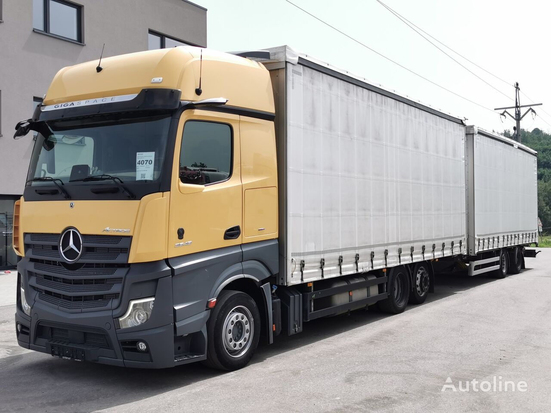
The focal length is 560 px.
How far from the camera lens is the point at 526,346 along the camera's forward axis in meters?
7.60

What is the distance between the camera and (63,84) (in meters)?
6.47

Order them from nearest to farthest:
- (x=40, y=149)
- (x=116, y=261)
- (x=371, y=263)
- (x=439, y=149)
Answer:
(x=116, y=261) → (x=40, y=149) → (x=371, y=263) → (x=439, y=149)

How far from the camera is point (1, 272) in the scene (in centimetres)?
1733

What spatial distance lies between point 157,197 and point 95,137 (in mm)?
1129

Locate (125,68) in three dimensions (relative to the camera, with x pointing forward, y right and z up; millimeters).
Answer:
(6020, -1609, 1484)

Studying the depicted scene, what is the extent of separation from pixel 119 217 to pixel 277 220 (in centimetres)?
217

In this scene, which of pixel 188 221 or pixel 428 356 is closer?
pixel 188 221

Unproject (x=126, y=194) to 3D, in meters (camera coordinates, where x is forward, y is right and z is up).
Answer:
(5.47, -1.46, 0.12)

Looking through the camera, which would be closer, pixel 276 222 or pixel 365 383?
pixel 365 383

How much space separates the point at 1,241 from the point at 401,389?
618 inches

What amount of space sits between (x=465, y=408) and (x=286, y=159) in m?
3.52

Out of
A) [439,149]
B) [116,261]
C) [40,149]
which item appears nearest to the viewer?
[116,261]

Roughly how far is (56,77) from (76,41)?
1359 centimetres

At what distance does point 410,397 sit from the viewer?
5434 mm

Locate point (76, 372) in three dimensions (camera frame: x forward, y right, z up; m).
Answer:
(6.41, -2.28, -1.90)

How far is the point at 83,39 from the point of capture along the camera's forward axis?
63.0ft

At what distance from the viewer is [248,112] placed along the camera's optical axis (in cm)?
659

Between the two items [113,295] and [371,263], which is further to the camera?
[371,263]

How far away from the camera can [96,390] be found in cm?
573

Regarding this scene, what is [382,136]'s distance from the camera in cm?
948

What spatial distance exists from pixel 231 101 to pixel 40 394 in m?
3.67

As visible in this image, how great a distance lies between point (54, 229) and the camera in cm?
588
